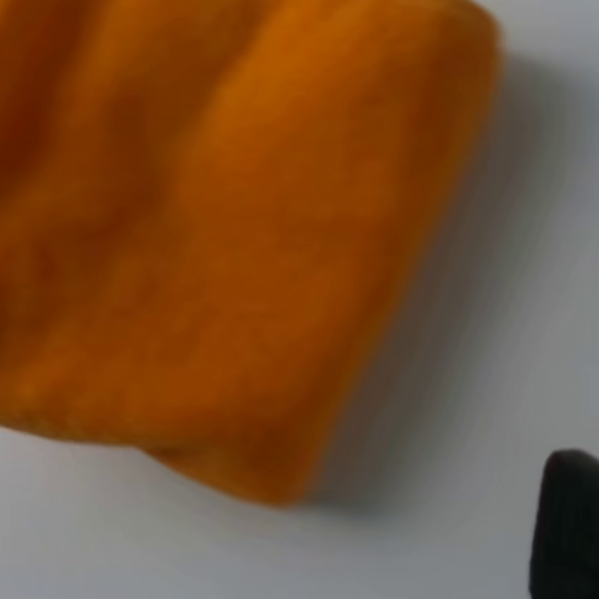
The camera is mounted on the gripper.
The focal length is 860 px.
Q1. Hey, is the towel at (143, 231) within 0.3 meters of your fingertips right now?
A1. Yes

